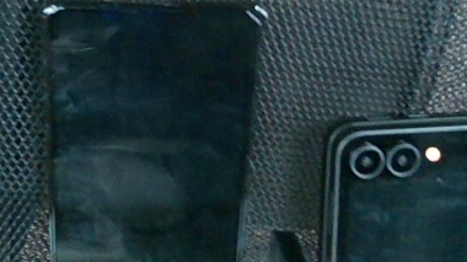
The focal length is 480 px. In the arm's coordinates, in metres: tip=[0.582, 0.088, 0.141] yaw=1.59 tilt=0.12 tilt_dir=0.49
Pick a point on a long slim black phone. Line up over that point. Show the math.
Long slim black phone: pixel (151, 190)
Where the gripper would land: (134, 233)
Error right in the picture ≈ 0.006 m
Error up in the picture ≈ 0.017 m
Picture right, in the arm's axes = (cos(yaw), sin(yaw)) = (cos(1.59), sin(1.59)) = (-0.019, 1.000)
Picture up, in the arm's axes = (-sin(yaw), cos(yaw)) = (-1.000, -0.019)
Move = error right × picture right + error up × picture up = 0.006 × (-0.019, 1.000) + 0.017 × (-1.000, -0.019) = (-0.017, 0.006) m
New position = tip + move = (0.582, 0.088) + (-0.017, 0.006) = (0.565, 0.094) m
Distance to move = √((-0.017)² + 0.006²) = 0.018 m
Already lined up (within 0.02 m)? 0.018 < 0.02, so yes
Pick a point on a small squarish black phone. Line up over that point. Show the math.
Small squarish black phone: pixel (428, 222)
Where the gripper would land: (134, 233)
Error right in the picture ≈ 0.110 m
Error up in the picture ≈ -0.002 m
Picture right, in the arm's axes = (cos(yaw), sin(yaw)) = (cos(1.59), sin(1.59)) = (-0.019, 1.000)
Picture up, in the arm's axes = (-sin(yaw), cos(yaw)) = (-1.000, -0.019)
Move = error right × picture right + error up × picture up = 0.110 × (-0.019, 1.000) + (-0.002) × (-1.000, -0.019) = (0.000, 0.110) m
New position = tip + move = (0.582, 0.088) + (0.000, 0.110) = (0.582, 0.198) m
Distance to move = √(0.000² + 0.110²) = 0.110 m
Already lined up (within 0.02 m)? 0.110 ≥ 0.02, so no
